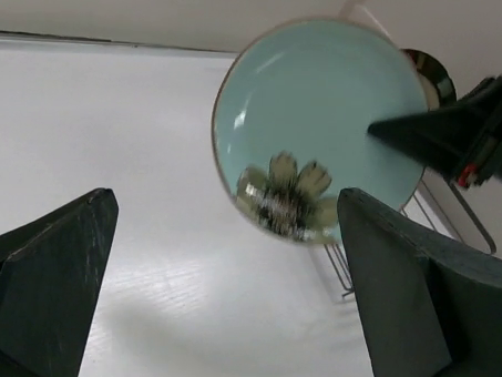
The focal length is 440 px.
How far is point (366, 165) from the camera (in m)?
0.38
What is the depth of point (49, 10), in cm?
63.8
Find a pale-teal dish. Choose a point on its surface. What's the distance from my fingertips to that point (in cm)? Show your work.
Where the fingertips would meet: at (225, 195), depth ≈ 14.9 cm
Pale-teal dish: at (299, 98), depth ≈ 36.8 cm
Ahead = object depth − fingertip depth = 36.8 − 14.9 = 21.9 cm
Right of the fingertips ≈ 5.4 cm
Down from the fingertips ≈ -5.9 cm
Total distance = √(ahead² + right² + down²) = √(21.9² + 5.4² + (-5.9)²) = 23.3 cm
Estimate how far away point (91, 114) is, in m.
0.59
